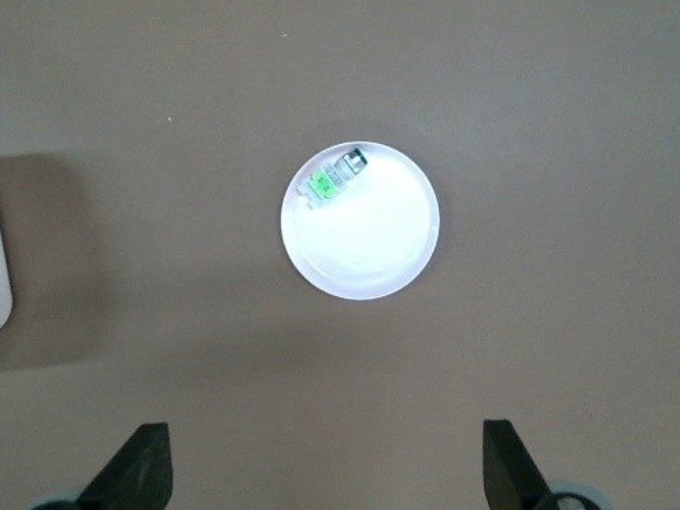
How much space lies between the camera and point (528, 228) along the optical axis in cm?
62.8

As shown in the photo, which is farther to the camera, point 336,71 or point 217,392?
point 217,392

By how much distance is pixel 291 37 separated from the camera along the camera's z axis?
61.2 centimetres

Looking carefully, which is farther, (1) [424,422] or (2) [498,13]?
(1) [424,422]

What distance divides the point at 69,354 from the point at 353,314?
0.353 m

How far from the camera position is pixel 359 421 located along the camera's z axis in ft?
2.179

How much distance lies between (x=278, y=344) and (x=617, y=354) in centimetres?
41.7

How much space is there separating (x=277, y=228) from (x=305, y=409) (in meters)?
0.227

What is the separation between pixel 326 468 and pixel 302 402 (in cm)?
9.1

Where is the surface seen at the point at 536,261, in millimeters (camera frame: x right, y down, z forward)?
(238, 7, 632)

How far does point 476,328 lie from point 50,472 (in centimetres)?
56.4

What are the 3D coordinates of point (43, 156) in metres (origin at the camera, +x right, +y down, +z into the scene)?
(-0.353, -0.117, 0.640)

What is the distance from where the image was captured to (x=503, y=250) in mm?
632

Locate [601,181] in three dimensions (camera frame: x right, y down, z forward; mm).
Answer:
(313, -88, 617)

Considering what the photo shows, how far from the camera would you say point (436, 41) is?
60.6 cm

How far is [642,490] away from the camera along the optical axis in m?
0.662

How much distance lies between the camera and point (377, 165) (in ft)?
2.048

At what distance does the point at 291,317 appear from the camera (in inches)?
25.66

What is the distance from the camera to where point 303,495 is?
678 millimetres

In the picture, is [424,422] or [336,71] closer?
[336,71]

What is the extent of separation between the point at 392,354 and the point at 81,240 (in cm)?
40.1
